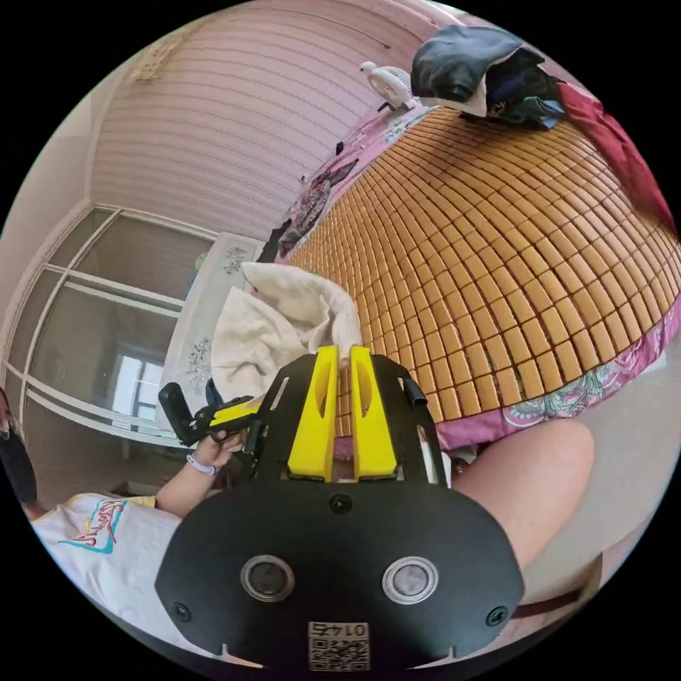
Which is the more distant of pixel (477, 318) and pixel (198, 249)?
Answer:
pixel (198, 249)
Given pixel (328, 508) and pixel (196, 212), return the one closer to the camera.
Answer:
pixel (328, 508)
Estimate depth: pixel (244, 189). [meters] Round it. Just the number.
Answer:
1.4
